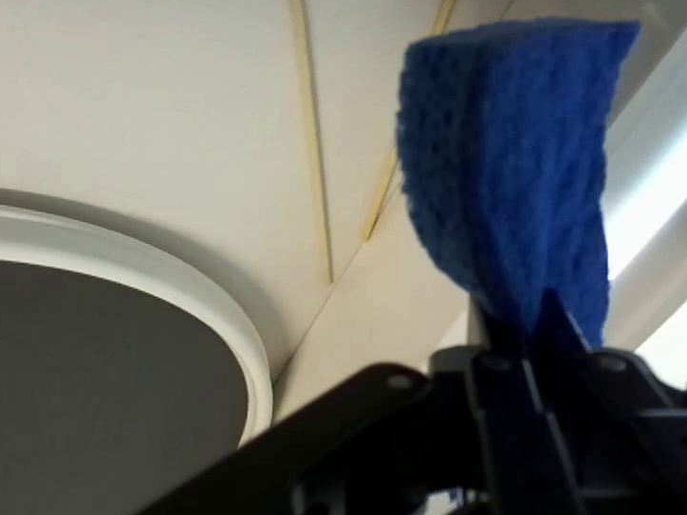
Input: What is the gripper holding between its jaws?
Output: A blue sponge.
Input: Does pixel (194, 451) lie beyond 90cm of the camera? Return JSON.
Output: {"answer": false}
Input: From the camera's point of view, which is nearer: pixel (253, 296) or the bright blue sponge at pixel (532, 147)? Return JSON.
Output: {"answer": "bright blue sponge at pixel (532, 147)"}
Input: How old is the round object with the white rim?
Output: I can't tell its age from the photo.
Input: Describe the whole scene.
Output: A black gripper holds a folded blue sponge in front of a pale, off-white surface. Two thin, light yellow sticks or strips lie on that surface, and part of a round dark grey shape with a white rim shows at the lower left. A bright light or glare is visible at the right edge.
